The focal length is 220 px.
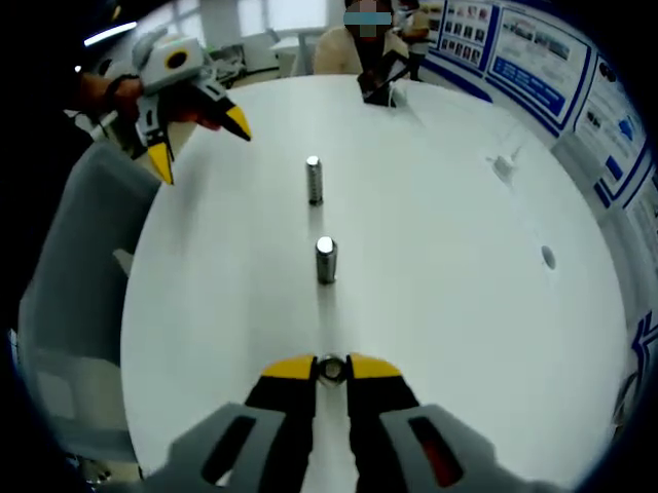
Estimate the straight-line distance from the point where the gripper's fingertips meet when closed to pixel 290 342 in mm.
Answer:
56

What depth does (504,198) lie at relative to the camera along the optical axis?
0.842ft

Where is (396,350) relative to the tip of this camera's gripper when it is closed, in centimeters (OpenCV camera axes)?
(4.9, 1.8, 3.6)

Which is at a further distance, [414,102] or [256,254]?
[414,102]

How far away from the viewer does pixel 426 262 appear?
0.20m

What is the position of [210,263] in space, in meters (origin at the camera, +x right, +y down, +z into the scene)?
(-0.125, 0.009, 0.197)

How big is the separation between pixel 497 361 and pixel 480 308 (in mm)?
60

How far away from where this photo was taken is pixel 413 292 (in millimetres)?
187

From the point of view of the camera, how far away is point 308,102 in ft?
1.24

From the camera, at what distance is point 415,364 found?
0.15 meters

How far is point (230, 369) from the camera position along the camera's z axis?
15.0cm

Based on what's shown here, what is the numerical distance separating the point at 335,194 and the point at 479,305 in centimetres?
19.9

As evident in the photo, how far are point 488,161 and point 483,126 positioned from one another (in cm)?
21.2

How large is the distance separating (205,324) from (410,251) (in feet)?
0.69

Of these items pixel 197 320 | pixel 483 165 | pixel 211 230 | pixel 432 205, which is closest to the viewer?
pixel 197 320

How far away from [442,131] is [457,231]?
0.26 metres

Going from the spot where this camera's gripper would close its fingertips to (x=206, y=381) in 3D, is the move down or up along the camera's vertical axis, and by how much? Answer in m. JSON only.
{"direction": "down", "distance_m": 0.050}

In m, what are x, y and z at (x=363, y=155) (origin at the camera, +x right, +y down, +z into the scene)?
(0.044, -0.140, 0.280)

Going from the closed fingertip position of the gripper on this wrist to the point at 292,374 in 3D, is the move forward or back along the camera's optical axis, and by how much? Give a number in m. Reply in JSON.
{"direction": "back", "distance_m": 0.046}

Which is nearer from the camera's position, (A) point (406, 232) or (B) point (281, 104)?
(A) point (406, 232)

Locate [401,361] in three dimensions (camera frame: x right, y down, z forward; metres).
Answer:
(0.057, 0.088, 0.157)

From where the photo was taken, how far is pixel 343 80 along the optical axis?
1.553 ft

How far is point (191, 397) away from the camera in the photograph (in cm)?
13.2

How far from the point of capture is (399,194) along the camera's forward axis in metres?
0.24

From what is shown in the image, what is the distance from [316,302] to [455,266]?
147 millimetres

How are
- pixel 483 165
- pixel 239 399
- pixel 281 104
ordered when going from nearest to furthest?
1. pixel 239 399
2. pixel 483 165
3. pixel 281 104

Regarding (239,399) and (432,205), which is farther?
(432,205)
